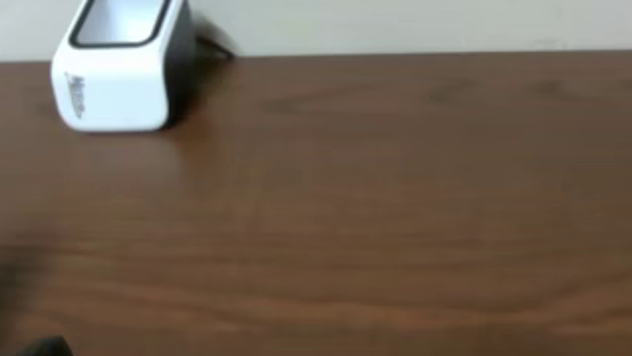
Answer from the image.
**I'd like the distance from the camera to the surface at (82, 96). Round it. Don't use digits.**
fifty centimetres

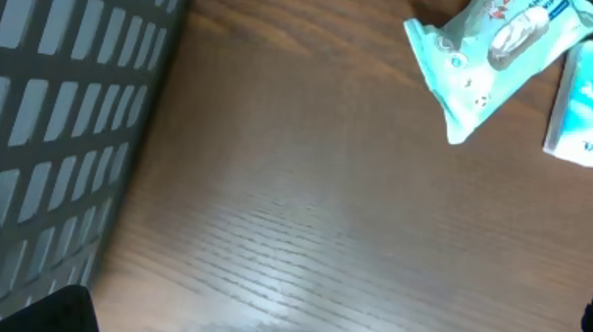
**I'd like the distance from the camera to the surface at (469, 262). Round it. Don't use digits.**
thirty-four centimetres

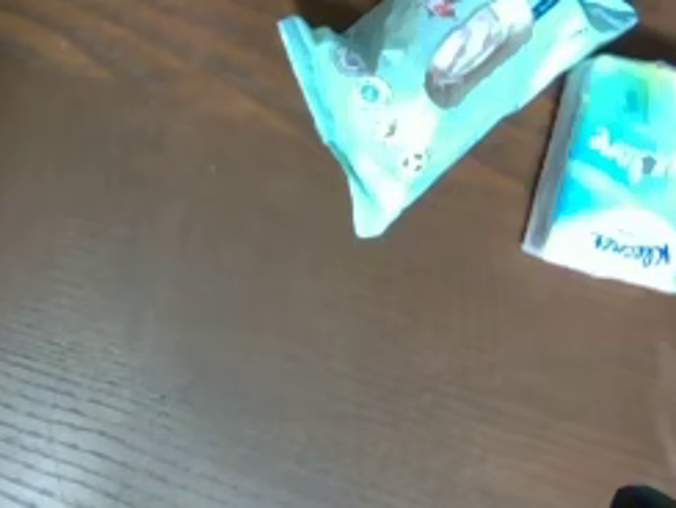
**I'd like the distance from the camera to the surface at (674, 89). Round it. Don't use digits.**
thirty-three centimetres

